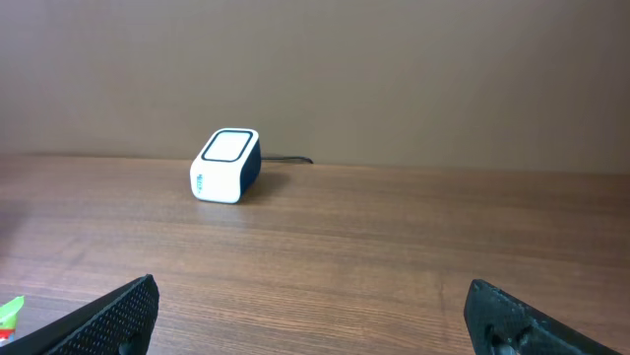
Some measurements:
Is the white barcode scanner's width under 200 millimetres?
yes
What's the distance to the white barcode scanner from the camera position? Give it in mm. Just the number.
501
